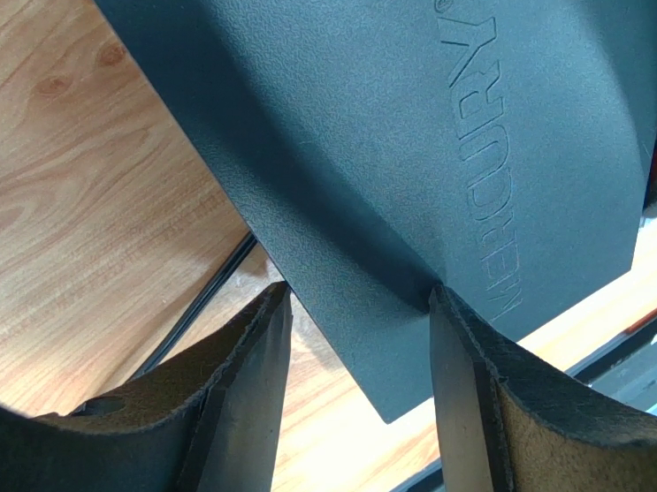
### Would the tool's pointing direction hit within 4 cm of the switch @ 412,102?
No

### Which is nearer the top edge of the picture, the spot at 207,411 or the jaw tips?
The jaw tips

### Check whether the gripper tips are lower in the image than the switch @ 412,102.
Yes

